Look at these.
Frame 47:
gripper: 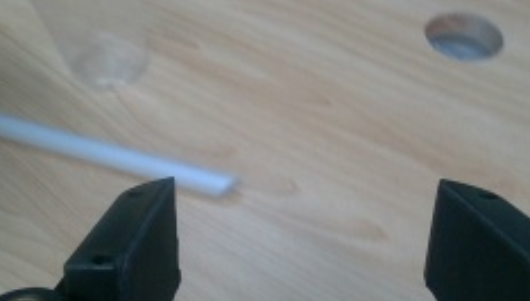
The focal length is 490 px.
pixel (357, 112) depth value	0.291 m
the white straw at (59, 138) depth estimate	0.280 m
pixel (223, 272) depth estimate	0.228 m
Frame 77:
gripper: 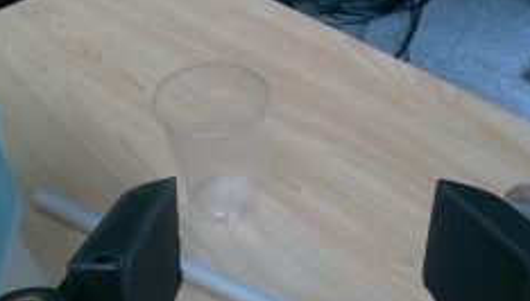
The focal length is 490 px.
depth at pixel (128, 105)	0.438 m
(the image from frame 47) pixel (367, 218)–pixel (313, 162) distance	0.044 m
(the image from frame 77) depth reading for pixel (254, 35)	0.516 m
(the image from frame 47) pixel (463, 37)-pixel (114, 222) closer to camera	pixel (114, 222)
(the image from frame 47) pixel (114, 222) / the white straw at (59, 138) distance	0.218 m
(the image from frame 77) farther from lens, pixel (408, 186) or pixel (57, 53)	pixel (57, 53)
